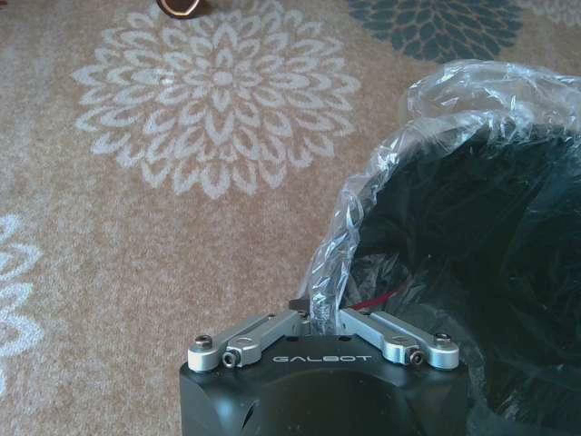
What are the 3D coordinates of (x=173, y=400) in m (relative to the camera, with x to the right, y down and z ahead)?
(-0.128, 0.192, 0.386)

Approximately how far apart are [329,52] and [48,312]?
1.892 feet

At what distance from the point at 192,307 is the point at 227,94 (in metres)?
0.336

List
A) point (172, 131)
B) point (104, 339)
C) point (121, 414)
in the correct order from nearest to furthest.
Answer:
1. point (121, 414)
2. point (104, 339)
3. point (172, 131)

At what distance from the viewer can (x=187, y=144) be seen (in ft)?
1.711

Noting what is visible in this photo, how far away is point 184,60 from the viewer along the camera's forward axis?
589 millimetres

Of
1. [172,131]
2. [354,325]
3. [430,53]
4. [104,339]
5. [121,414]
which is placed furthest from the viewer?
[430,53]

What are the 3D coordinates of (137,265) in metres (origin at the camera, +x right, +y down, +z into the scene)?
(-0.192, 0.053, 0.442)

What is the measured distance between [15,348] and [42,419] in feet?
0.272

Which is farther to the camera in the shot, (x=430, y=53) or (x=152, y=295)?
(x=430, y=53)

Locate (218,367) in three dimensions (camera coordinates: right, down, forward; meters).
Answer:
(-0.027, 0.053, 0.130)

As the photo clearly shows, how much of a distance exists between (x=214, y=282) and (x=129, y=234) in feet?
0.420

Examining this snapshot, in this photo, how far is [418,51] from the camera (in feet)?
2.142

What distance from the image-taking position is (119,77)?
561 mm

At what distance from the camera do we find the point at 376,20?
2.223 feet

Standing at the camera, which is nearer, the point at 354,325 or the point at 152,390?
the point at 354,325

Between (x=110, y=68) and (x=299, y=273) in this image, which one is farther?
(x=110, y=68)

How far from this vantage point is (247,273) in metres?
0.452

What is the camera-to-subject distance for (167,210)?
0.476 metres

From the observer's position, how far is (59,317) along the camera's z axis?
1.340ft

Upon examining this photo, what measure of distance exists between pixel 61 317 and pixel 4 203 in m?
0.178

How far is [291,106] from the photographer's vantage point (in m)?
0.570

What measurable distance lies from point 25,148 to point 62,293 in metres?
0.224
